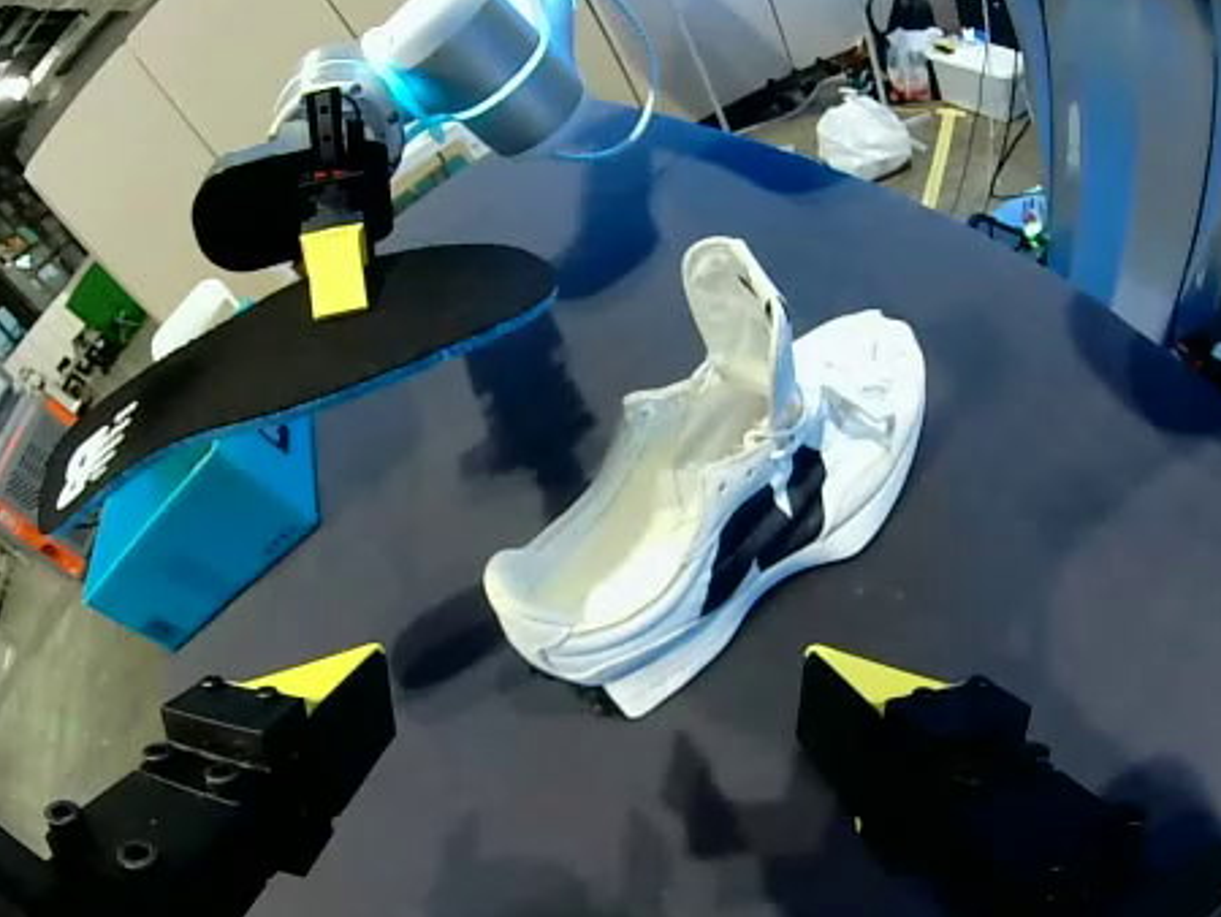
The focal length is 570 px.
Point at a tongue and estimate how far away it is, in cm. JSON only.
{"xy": [731, 297], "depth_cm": 24.8}
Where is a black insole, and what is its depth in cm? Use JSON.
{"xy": [267, 364], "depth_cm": 17.6}
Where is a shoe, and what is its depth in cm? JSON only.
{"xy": [750, 473], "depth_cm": 24.5}
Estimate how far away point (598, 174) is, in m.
0.719
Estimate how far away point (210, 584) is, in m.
0.505
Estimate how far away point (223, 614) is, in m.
0.524
